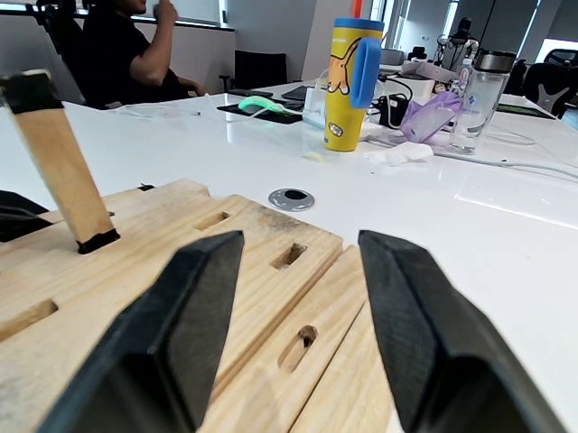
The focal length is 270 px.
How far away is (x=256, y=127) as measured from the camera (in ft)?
2.072

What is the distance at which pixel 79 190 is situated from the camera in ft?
0.610

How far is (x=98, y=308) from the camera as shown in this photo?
0.529ft

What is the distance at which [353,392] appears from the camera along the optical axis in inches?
5.33

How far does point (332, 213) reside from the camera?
12.73 inches

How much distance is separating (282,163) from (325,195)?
12.2cm

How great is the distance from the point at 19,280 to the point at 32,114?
0.348 ft

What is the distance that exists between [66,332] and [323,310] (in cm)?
14.4

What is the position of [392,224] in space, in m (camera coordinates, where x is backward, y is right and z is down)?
(-0.310, 0.112, -0.006)

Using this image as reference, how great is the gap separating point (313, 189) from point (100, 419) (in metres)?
0.344

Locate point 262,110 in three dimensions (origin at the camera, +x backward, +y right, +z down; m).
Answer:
(-0.689, -0.079, -0.299)

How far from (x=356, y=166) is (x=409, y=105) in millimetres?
243

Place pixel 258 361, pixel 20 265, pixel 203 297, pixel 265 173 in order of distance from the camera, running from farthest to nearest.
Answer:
pixel 265 173, pixel 20 265, pixel 258 361, pixel 203 297

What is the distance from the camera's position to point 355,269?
0.210m

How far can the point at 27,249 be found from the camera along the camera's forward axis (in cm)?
20.2

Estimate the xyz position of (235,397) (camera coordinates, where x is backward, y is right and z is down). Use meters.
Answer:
(-0.128, -0.027, 0.078)

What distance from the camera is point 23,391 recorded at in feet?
0.397

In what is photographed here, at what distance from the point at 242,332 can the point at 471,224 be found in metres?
0.298

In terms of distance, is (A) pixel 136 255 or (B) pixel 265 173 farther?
(B) pixel 265 173

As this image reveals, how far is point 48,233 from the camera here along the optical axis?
0.219 metres

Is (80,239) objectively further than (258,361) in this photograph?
Yes

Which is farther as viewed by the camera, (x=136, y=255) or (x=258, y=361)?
(x=136, y=255)

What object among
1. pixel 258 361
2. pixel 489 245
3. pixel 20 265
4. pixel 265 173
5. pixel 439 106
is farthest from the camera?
pixel 439 106
